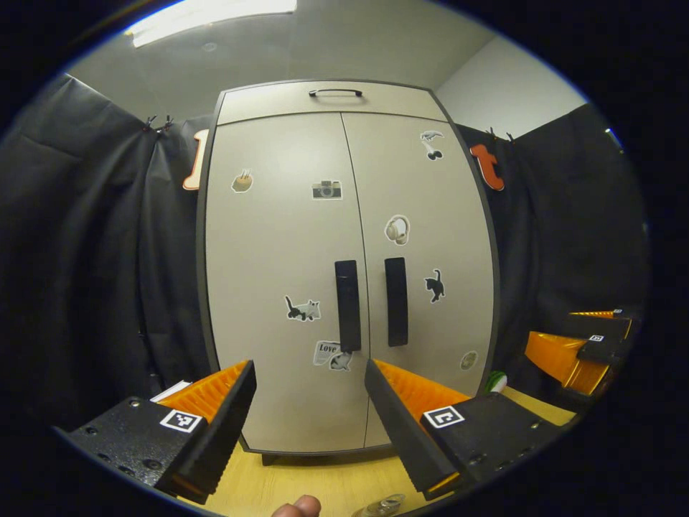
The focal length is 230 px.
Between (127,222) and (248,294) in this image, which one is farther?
(127,222)

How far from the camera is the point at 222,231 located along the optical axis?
31.0 centimetres

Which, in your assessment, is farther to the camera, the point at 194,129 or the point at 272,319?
the point at 194,129

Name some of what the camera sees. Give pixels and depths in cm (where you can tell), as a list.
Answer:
- black vertical bar handle (347, 304): 29.7 cm
- light wooden tabletop (308, 481)
- dark handle (336, 90): 36.9 cm
- tall pale-grey two-door cabinet (280, 244): 32.1 cm

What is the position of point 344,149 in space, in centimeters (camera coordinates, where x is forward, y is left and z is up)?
(35.2, -0.6, 21.0)

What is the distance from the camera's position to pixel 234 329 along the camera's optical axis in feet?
0.98

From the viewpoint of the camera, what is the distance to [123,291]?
45.5 cm

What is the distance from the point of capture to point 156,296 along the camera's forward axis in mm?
553

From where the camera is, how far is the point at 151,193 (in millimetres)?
566

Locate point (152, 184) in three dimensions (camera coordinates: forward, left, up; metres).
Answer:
(0.570, 0.674, 0.314)

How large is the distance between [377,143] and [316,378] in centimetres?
45.6

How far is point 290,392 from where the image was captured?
0.987 ft

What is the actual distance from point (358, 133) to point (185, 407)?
0.46 m

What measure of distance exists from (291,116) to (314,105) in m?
0.06

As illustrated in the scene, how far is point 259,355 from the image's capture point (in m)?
0.30

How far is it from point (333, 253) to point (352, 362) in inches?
7.52

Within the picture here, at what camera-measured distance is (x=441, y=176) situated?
0.37 metres

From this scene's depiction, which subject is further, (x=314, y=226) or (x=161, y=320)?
(x=161, y=320)
